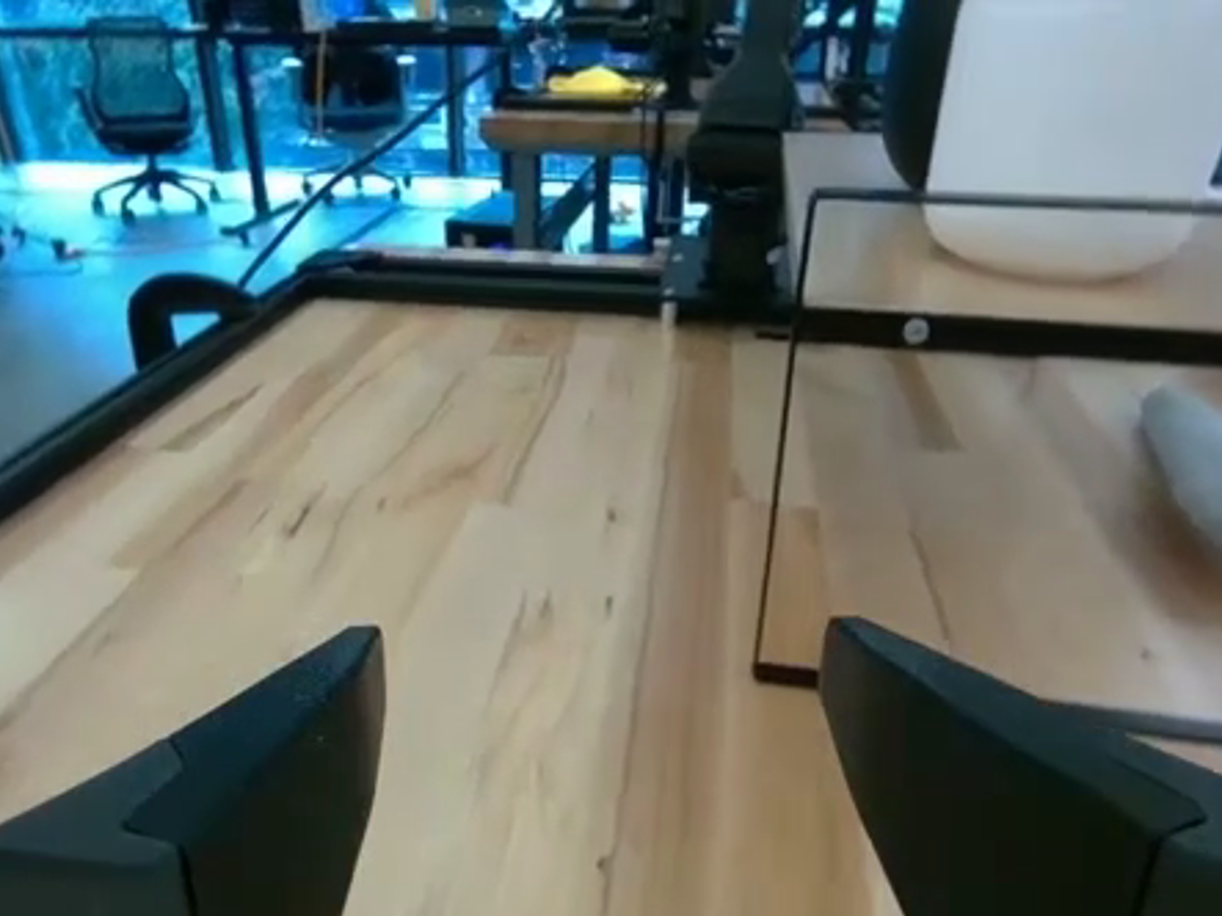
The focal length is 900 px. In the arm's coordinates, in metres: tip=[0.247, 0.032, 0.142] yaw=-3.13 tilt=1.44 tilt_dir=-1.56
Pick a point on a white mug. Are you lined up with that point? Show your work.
White mug: at (1118, 125)
Spot straight below the gripper: below the picture
Gap right in the picture ~ 0.174 m
Gap up in the picture ~ 0.209 m
Picture right, in the arm's axes = (cos(yaw), sin(yaw)) = (cos(-3.13), sin(-3.13)) = (-1.000, -0.012)
Picture up, in the arm's axes = (-sin(yaw), cos(yaw)) = (0.012, -1.000)
Move = gap right * picture right + gap up * picture up = 0.174 * (-1.000, -0.012) + 0.209 * (0.012, -1.000) = (-0.171, -0.211) m
New position = tip + move = (0.247, 0.032) + (-0.171, -0.211) = (0.076, -0.179) m
Distance to move = sqrt((-0.171)**2 + (-0.211)**2) = 0.272 m
Lined up (within 0.02 m)? 0.272 >= 0.02, so no
